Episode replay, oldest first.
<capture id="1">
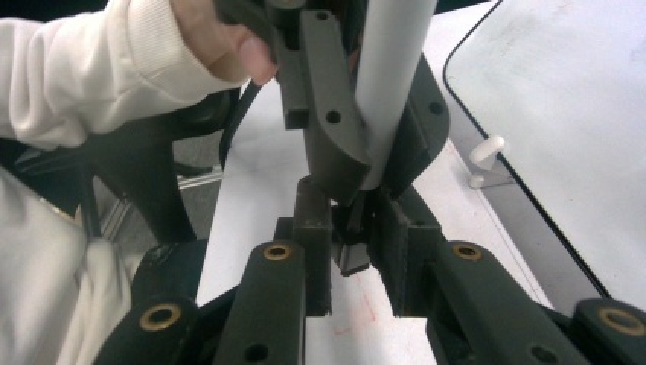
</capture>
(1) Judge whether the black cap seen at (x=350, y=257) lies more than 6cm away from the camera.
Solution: Yes
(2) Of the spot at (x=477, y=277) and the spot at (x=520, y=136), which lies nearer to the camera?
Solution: The spot at (x=477, y=277)
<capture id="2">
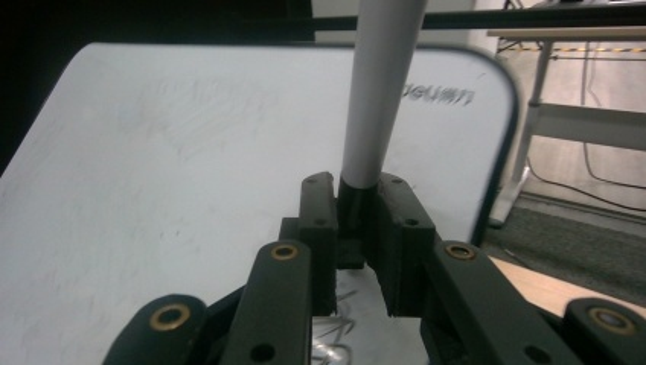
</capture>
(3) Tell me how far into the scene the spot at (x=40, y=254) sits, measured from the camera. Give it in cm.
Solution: 22.5cm
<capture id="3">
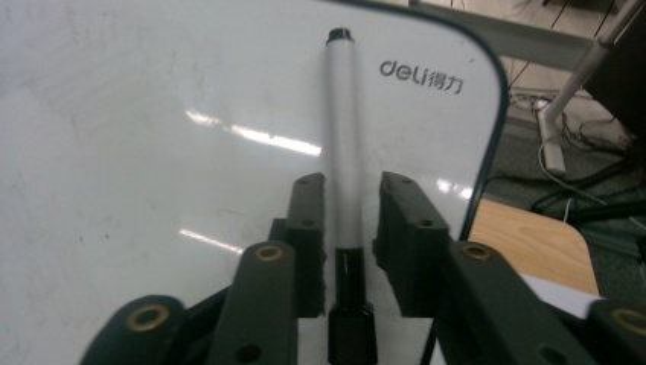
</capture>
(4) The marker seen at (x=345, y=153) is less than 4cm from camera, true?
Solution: No
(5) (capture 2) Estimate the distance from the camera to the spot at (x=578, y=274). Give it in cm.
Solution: 114.7cm
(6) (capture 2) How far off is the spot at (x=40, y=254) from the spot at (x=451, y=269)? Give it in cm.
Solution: 27.3cm
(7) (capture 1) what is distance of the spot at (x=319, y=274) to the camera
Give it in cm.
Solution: 7.8cm
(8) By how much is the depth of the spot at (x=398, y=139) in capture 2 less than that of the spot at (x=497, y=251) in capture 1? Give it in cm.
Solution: 6.6cm
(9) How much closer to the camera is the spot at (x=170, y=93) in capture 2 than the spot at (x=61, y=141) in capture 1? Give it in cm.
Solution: 9.1cm
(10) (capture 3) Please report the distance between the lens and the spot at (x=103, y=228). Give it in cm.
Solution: 13.4cm
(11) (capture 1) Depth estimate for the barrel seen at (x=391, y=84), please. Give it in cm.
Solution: 7.3cm
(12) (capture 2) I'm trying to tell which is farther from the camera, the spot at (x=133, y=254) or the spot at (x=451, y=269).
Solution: The spot at (x=133, y=254)
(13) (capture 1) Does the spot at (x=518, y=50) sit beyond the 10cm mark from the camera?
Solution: Yes
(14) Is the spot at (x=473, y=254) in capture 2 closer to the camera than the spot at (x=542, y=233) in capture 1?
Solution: Yes
